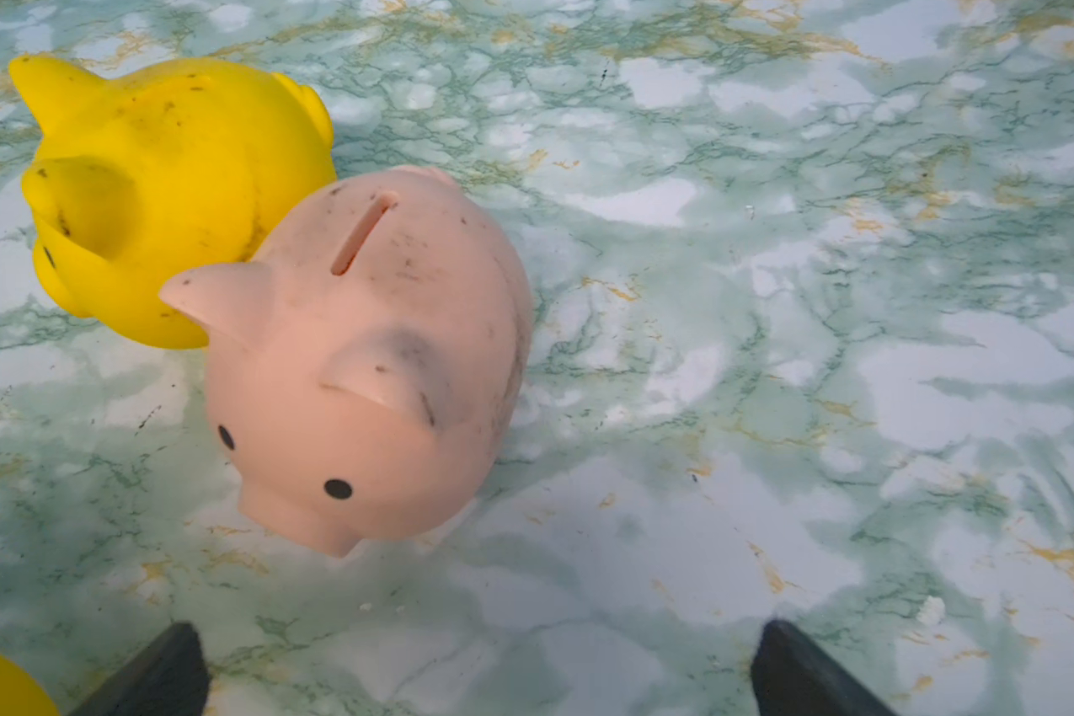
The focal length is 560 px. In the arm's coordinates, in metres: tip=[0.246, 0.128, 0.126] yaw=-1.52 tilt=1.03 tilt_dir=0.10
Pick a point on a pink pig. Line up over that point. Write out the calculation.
Pink pig: at (368, 327)
Where the gripper would land: (491, 685)
Error right in the picture ≈ -0.026 m
Error up in the picture ≈ 0.071 m
Picture right, in the arm's axes = (cos(yaw), sin(yaw)) = (cos(-1.52), sin(-1.52)) = (0.051, -0.999)
Picture up, in the arm's axes = (-sin(yaw), cos(yaw)) = (0.999, 0.051)
Move = error right · picture right + error up · picture up = -0.026 · (0.051, -0.999) + 0.071 · (0.999, 0.051) = (0.070, 0.030) m
New position = tip + move = (0.246, 0.128) + (0.070, 0.030) = (0.316, 0.158) m
Length of the move = √(0.070² + 0.030²) = 0.076 m
Lined up to begin with (within 0.02 m)? 0.076 ≥ 0.02, so no
